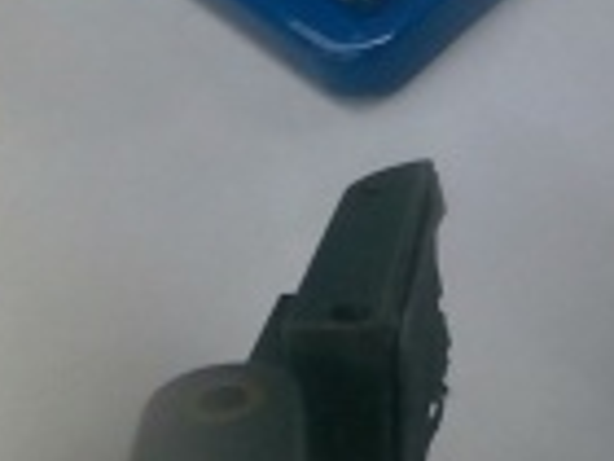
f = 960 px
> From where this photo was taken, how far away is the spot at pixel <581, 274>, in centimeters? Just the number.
13.7
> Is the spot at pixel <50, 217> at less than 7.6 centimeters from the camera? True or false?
false
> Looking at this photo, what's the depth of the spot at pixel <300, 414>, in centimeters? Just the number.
7.1
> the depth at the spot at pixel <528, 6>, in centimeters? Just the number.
16.0
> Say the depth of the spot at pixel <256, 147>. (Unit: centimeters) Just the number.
16.4
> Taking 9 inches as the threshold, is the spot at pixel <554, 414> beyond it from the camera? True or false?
false
